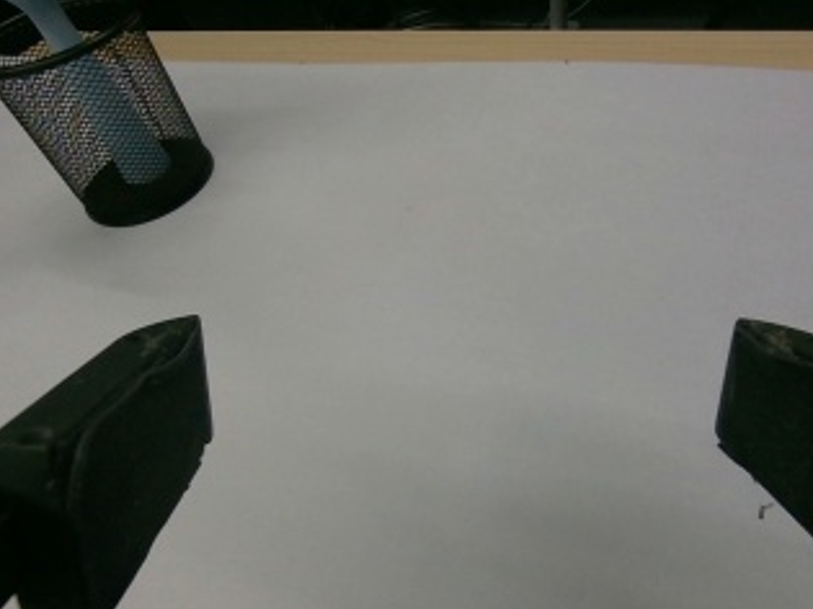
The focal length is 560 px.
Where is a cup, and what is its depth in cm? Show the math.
Pixel: (91, 99)
Opposite edges: (44, 153), (155, 56)
Size in the image = sqrt((155 - 44)^2 + (153 - 56)^2) = 147 px
Actual size: about 7.7 cm
Distance = focal length * actual size / size in the image = 560 * 7.7 / 147 = 29.3 cm
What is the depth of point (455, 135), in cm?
33.0
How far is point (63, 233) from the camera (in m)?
0.334
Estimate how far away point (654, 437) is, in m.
0.193
